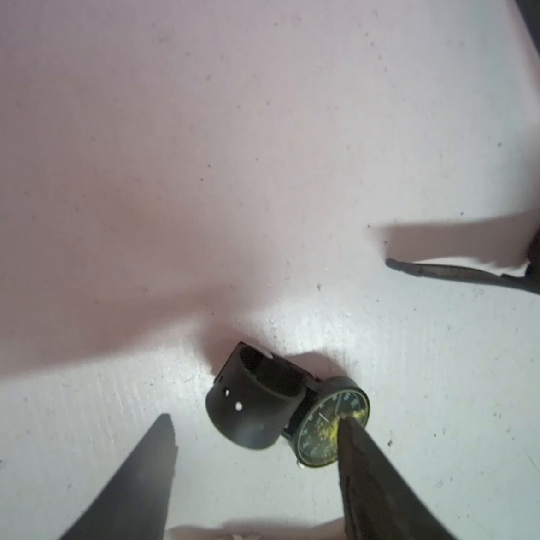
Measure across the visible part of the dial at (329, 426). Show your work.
Real span ≈ 3.9 cm
Edges: (300, 462), (360, 390)
Apparent span = √((360 - 300)² + (462 - 390)²) = 94 px
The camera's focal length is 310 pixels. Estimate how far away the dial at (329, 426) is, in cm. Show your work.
Distance = focal length × real span / apparent span = 310 × 3.9 / 94 = 12.9 cm
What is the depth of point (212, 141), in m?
0.109
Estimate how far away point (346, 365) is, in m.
0.146
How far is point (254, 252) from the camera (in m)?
0.121
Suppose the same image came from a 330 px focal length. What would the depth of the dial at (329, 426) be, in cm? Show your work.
Distance = focal length × real span / apparent span = 330 × 3.9 / 94 = 13.7 cm
